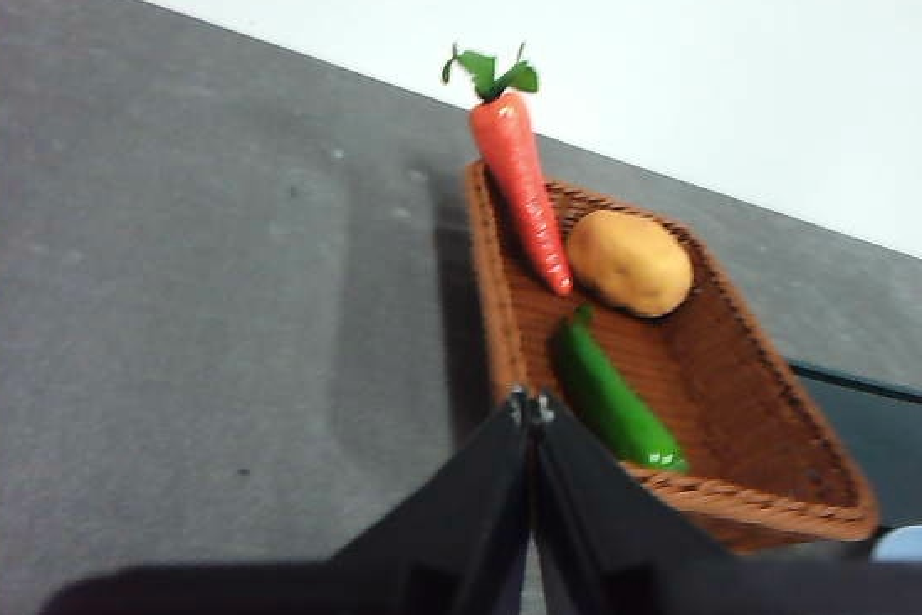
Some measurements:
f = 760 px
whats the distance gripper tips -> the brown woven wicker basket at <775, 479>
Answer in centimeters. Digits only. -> 31.4
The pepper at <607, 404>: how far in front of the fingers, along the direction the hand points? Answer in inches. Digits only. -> 8.8
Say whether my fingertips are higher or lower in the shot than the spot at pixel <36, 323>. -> lower
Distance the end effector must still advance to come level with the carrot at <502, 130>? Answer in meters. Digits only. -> 0.372
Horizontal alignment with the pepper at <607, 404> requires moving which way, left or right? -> right
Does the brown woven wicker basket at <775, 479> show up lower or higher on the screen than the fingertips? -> lower
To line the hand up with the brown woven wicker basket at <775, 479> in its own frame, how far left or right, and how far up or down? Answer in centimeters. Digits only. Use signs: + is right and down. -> (12.9, 17.8)
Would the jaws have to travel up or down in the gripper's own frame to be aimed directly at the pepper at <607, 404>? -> down
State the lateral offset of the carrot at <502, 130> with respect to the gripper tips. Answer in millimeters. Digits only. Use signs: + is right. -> -19
